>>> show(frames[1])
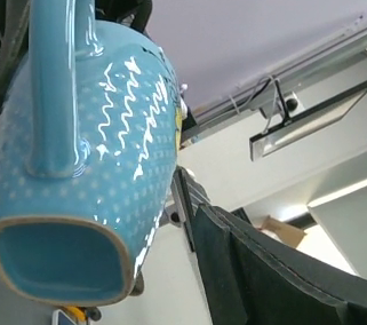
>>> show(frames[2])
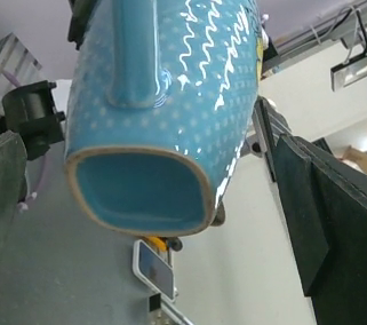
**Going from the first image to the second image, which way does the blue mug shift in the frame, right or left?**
right

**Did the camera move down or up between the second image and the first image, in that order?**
up

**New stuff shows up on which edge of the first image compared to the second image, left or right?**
right

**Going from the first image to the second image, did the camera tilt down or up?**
down

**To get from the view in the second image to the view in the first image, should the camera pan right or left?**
right

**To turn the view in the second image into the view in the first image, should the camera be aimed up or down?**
up

